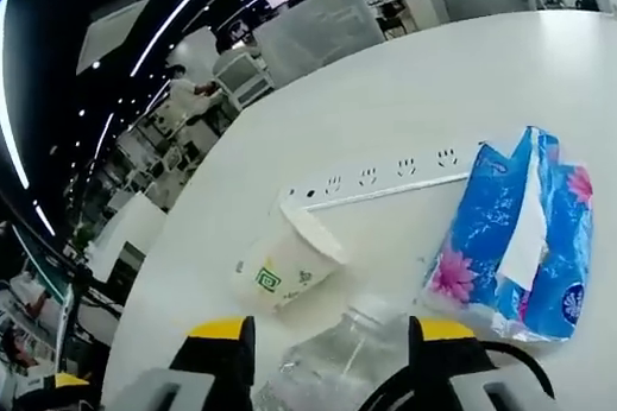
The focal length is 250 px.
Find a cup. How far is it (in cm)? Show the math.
Location: (295, 255)
Edge pixels: (257, 241), (315, 284)
Apparent size = sqrt((315 - 257)**2 + (284 - 241)**2) = 72 px
Physical size ~ 5.5 cm
Depth = focal length * physical size / apparent size = 250 * 5.5 / 72 = 19.1 cm
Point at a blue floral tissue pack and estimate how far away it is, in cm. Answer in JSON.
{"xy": [537, 196], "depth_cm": 10.2}
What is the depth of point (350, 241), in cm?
23.1
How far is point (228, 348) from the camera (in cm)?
7.0
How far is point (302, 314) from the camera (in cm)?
20.3
